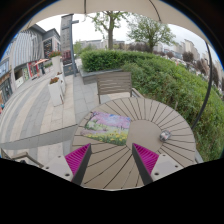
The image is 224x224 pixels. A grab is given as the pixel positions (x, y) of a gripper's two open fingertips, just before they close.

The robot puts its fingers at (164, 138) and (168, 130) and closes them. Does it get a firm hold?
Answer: No

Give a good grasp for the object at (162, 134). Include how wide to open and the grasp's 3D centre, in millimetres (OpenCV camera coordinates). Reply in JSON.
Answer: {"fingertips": [[160, 131], [169, 139]], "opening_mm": 77, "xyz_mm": [324, 148, 451]}

